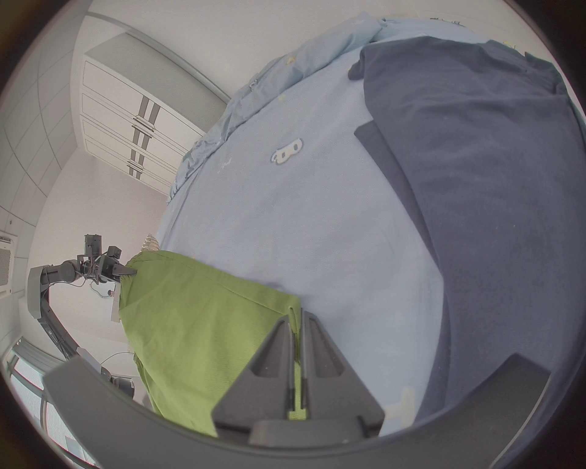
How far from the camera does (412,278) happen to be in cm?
6.9

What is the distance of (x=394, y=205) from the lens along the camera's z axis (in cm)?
8.9

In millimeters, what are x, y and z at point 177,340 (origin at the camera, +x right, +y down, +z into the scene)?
(-162, 149, 167)

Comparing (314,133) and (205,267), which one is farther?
(205,267)

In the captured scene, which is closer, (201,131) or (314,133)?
(314,133)

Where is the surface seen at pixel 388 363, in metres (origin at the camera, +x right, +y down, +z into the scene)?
(0.049, 0.065, 0.058)

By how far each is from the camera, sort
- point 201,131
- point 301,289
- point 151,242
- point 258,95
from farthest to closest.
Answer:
1. point 201,131
2. point 151,242
3. point 258,95
4. point 301,289

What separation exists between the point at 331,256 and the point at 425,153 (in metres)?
0.093

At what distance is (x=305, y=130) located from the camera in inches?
7.23

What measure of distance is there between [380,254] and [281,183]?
0.414ft

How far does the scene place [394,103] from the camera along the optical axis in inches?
4.03

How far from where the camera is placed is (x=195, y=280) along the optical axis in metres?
0.205

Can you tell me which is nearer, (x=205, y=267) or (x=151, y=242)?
(x=205, y=267)

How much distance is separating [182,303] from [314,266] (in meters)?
0.220

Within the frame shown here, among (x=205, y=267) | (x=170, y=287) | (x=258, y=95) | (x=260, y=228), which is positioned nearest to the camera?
(x=260, y=228)

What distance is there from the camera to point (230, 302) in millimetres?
140

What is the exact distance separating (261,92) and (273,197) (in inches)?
17.69

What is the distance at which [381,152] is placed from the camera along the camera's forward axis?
104 millimetres

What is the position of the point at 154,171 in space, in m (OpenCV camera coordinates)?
(-1.686, -0.772, 1.476)

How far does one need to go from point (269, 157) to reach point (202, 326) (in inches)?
9.36

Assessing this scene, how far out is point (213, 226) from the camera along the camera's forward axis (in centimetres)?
24.7

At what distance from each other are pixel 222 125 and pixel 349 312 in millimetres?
677

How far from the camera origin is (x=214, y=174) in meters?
0.385
